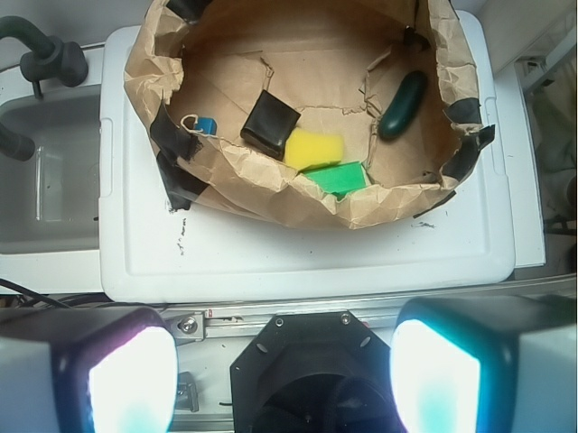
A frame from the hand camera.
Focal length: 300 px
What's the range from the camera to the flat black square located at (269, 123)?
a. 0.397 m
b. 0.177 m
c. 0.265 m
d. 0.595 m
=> c.
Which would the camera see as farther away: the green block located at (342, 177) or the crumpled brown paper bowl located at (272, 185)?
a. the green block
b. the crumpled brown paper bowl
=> a.
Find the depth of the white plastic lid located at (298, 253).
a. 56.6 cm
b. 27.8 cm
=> b.
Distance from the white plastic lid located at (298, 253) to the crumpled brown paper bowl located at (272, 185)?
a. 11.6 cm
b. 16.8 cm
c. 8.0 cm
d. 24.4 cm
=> a.
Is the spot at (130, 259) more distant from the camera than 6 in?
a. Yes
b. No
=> a.
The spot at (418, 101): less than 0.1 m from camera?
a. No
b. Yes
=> a.
